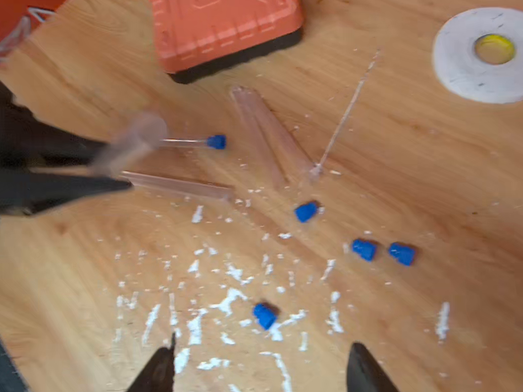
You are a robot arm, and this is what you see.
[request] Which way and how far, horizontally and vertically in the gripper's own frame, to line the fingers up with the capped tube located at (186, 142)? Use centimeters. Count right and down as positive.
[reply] (-9.7, 7.2)
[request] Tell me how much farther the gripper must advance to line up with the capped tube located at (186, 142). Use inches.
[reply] 13.0
